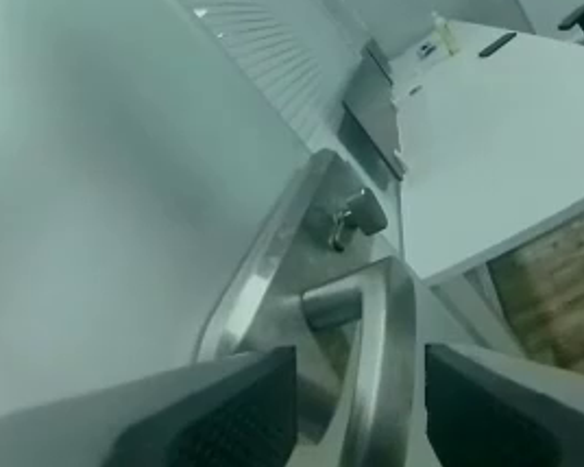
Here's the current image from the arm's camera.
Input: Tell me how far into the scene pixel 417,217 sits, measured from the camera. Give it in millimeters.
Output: 583 mm.
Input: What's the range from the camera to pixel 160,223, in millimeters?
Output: Roughly 240 mm.
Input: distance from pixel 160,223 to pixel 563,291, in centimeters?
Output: My estimate is 117.8 cm.
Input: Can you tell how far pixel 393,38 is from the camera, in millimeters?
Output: Roughly 2083 mm from the viewpoint.
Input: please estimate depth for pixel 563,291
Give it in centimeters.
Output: Roughly 85.4 cm from the viewpoint.
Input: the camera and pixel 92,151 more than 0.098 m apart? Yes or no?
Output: Yes.
